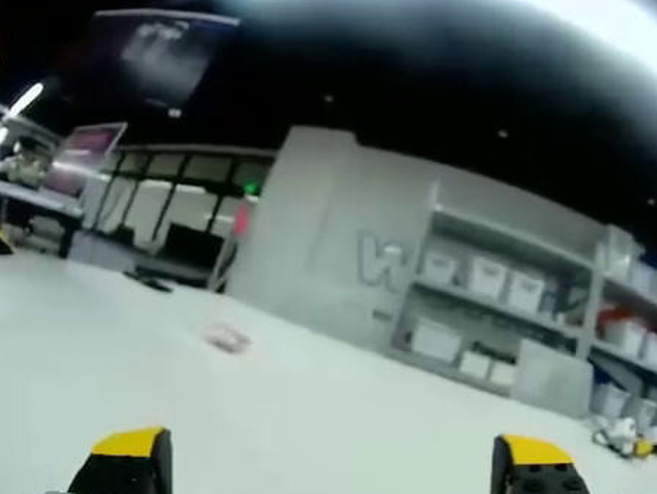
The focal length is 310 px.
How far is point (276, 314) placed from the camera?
2888mm

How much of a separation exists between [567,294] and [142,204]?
5659 mm

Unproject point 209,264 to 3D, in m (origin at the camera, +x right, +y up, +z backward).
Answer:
(-1.199, -0.157, -3.006)

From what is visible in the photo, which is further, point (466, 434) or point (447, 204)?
point (447, 204)

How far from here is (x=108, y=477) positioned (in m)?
0.053

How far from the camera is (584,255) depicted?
95.20 inches

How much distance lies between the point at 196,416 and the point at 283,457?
8.4 cm

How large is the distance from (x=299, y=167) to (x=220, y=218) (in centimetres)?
137.8

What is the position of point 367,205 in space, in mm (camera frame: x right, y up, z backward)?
(389, 417, -3099)

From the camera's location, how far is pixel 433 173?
10.017 feet

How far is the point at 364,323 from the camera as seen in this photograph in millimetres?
2786

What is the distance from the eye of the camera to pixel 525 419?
2.033ft

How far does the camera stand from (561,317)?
2.039m

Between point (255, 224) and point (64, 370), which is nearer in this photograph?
point (64, 370)

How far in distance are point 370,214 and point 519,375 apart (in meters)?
2.260

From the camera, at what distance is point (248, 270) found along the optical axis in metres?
3.056

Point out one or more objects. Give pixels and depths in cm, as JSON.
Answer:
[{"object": "bag", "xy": [227, 339], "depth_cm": 47.2}]

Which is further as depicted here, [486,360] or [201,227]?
[201,227]
